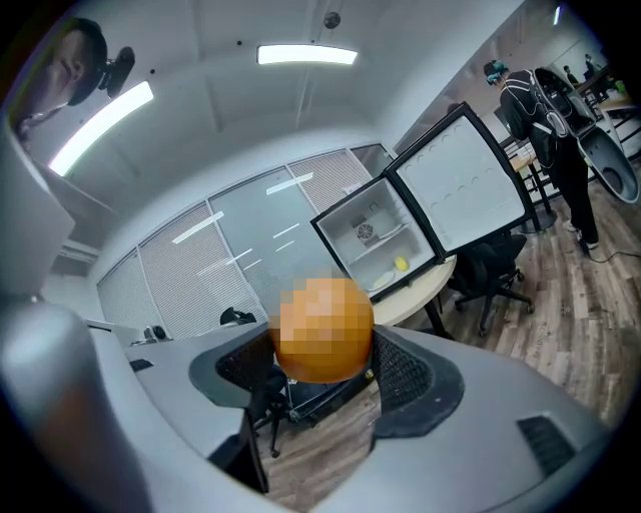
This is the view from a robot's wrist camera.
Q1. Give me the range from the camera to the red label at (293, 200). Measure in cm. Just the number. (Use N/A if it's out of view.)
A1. N/A

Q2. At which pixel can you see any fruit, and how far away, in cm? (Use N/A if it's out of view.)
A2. (323, 328), 7.6 cm

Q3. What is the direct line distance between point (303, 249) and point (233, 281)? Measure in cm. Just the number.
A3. 82.5

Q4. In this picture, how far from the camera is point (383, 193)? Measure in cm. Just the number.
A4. 71.0

